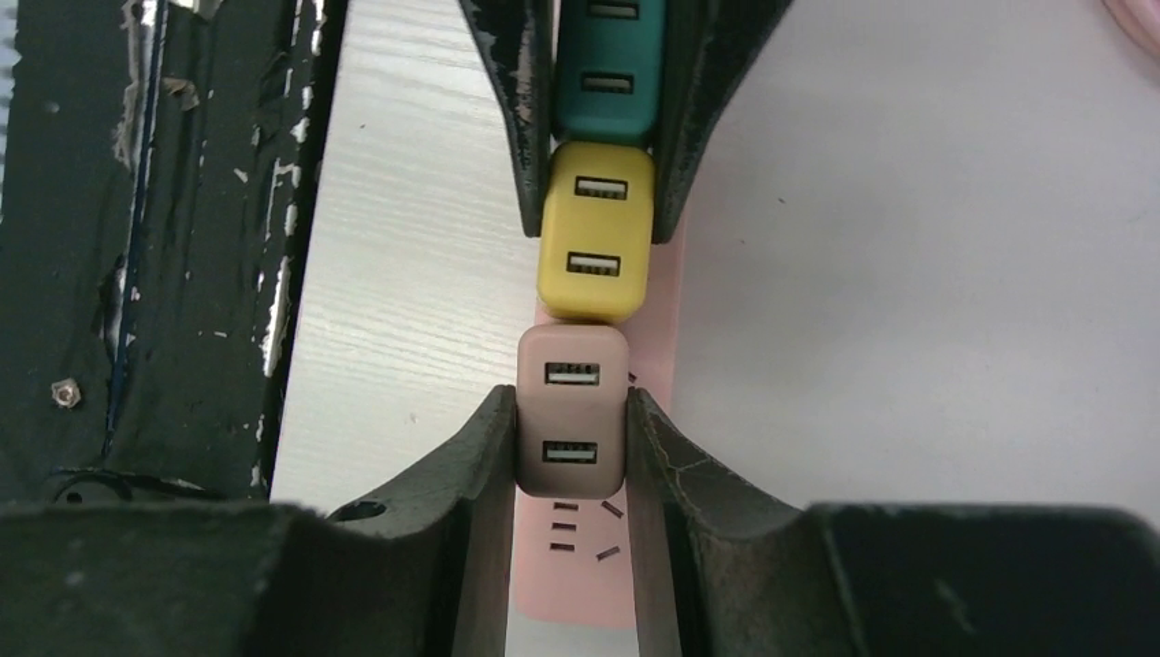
[request] How wide do my fingers need to spread to hold the yellow plug seen at (x=598, y=204)? Give it in inches.
[reply] 1.0
[request] If you measured the yellow plug seen at (x=598, y=204) with a tape, what would you get along its longest side? Give it in inches.
[reply] 1.6
[request] depth from camera for the yellow plug seen at (x=598, y=204)
Give it in inches.
[reply] 5.3
[request] Depth reading at the pink power strip seen at (x=573, y=561)? Give it in inches.
[reply] 7.4
